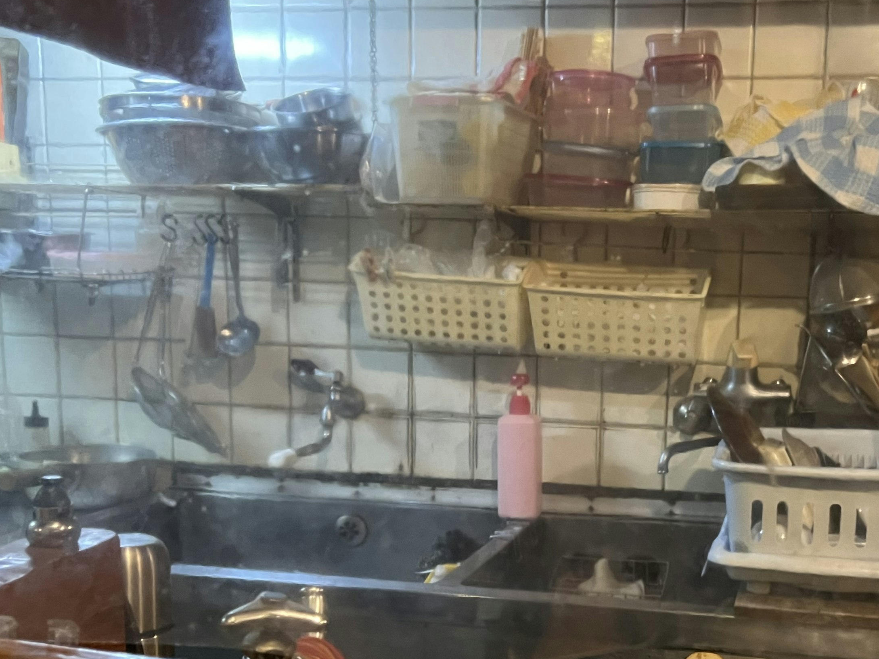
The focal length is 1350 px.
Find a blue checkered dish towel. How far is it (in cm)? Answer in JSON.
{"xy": [850, 154], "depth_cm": 183.3}
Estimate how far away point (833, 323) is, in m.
1.998
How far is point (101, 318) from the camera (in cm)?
214.4
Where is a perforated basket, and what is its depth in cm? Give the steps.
Position in the image: (446, 309)
Edges: (358, 300), (528, 318)
Size in pixels = √((528 - 358)² + (318 - 300)²) = 171 px
Actual size ≈ 26.0 cm
Distance from the camera = focal length · actual size / size in pixels = 1350 · 26.0 / 171 = 205.3 cm
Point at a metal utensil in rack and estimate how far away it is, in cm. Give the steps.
Position in the image: (158, 383)
Edges: (166, 226), (180, 438)
Size in pixels = √((180 - 166)² + (438 - 226)²) = 212 px
Actual size ≈ 34.2 cm
Distance from the camera = focal length · actual size / size in pixels = 1350 · 34.2 / 212 = 217.8 cm
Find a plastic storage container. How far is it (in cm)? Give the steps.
Position in the image: (616, 312)
Edges: (530, 309), (700, 315)
Size in pixels = √((700 - 530)² + (315 - 309)²) = 170 px
Actual size ≈ 25.5 cm
Distance from the camera = focal length · actual size / size in pixels = 1350 · 25.5 / 170 = 202.5 cm
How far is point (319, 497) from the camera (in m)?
2.155
